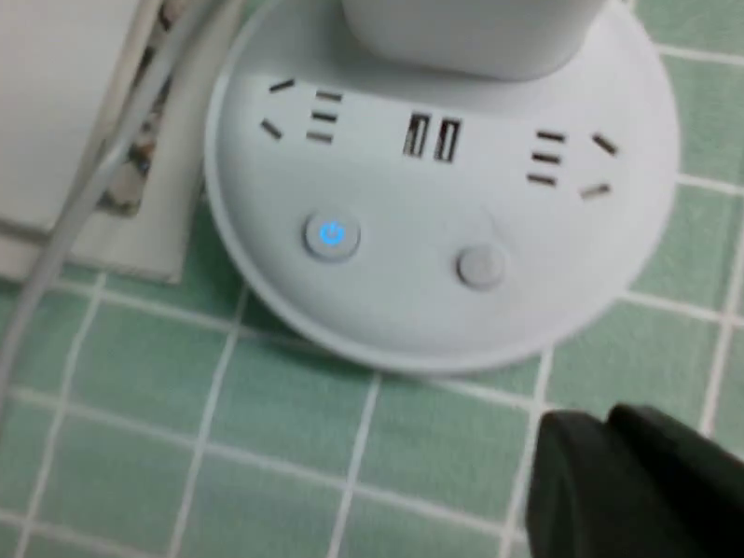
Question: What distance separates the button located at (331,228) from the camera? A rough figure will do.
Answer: 24 centimeters

